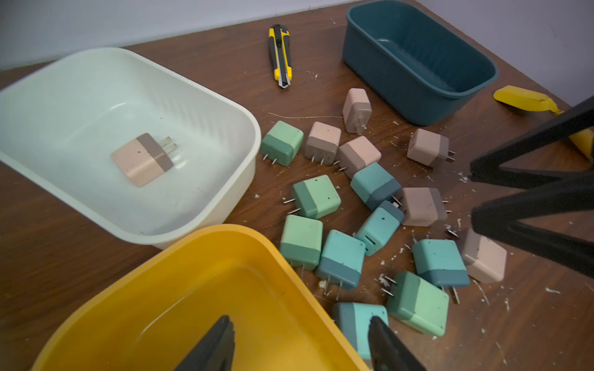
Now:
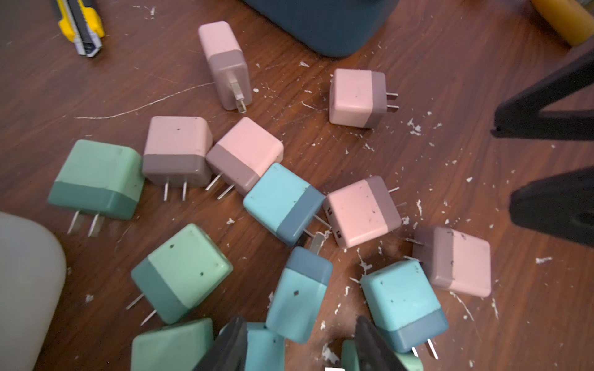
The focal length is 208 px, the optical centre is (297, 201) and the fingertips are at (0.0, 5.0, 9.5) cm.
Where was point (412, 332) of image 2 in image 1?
[444, 276]
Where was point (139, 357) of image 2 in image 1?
[291, 223]
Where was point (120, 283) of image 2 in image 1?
[273, 195]
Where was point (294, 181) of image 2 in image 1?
[386, 173]
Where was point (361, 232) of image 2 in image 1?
[420, 212]
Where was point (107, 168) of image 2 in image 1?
[291, 136]
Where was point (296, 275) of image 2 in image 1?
[384, 211]
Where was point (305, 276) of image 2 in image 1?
[389, 213]
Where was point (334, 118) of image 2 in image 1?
[410, 154]
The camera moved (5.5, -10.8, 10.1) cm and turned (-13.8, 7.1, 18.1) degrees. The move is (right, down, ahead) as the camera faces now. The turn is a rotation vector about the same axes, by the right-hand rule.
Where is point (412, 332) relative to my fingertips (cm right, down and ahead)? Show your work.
Same point in image 1: (444, 276)
Lens distortion: small
Corrected for the turn = (444, 276) rotated by (13.8, -7.1, -18.1) degrees = (412, 181)
Parallax in y = 181 − 332 = -151 px
Pixels from centre = 181 − 201 = -20 px
Depth = (focal length × move down − pixels from centre × move ahead) ÷ parallax = (208 × (-10.8) − (-20) × 10.1) ÷ (-151) = (-2246.4 − (-202)) ÷ (-151) = -2044.4 ÷ (-151) = 13.5 cm
Right of the camera ≈ 7.4 cm
Down from the camera ≈ 7.9 cm
From the fingertips = (right, down, depth) − fingertips = (7.4, 7.9, 13.5) − (0.0, 5.0, 9.5) = (7.4, 2.9, 4.0) cm
Between the fingers? no
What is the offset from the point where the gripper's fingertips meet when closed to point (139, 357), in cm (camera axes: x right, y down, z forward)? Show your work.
Same point in image 1: (291, 223)
Lens distortion: small
Corrected for the turn = (291, 223) rotated by (13.8, -7.1, -18.1) degrees = (265, 178)
Parallax in y = 178 − 357 = -179 px
Pixels from centre = 178 − 201 = -23 px
Depth = (focal length × move down − pixels from centre × move ahead) ÷ parallax = (208 × (-10.8) − (-23) × 10.1) ÷ (-179) = (-2246.4 − (-232.3)) ÷ (-179) = -2014.1 ÷ (-179) = 11.3 cm
Right of the camera ≈ -8.6 cm
Down from the camera ≈ 7.9 cm
From the fingertips = (right, down, depth) − fingertips = (-8.6, 7.9, 11.3) − (0.0, 5.0, 9.5) = (-8.6, 2.9, 1.8) cm
Between the fingers? no
